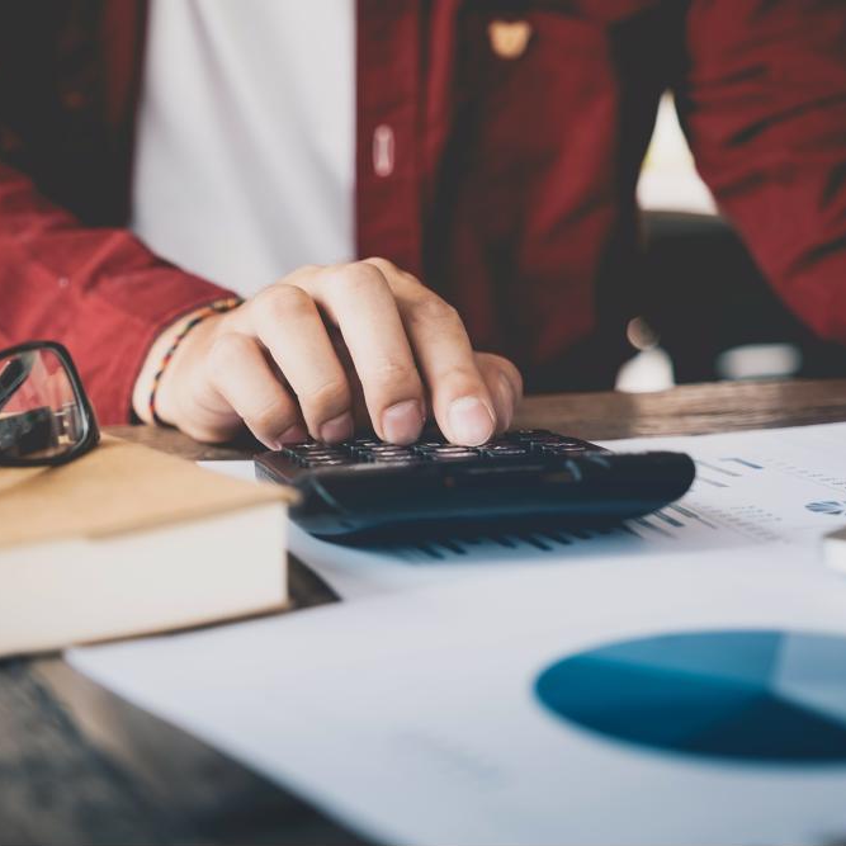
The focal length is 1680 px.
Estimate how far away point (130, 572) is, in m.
0.448
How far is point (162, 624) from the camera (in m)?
0.453
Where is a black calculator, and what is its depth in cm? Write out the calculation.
Location: (467, 486)
Endpoints: (258, 475), (691, 482)
Apparent span = sqrt((691 - 258)**2 + (482 - 475)**2) = 433 px
Physical span ~ 13.2 cm
Distance from the camera = focal length * physical span / apparent span = 1680 * 13.2 / 433 = 51.2 cm
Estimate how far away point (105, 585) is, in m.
0.446
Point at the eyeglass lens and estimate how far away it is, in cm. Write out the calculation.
Location: (34, 406)
Endpoints: (18, 353), (50, 457)
Apparent span = sqrt((50 - 18)**2 + (457 - 353)**2) = 109 px
Physical span ~ 3.6 cm
Distance from the camera = focal length * physical span / apparent span = 1680 * 3.6 / 109 = 55.5 cm
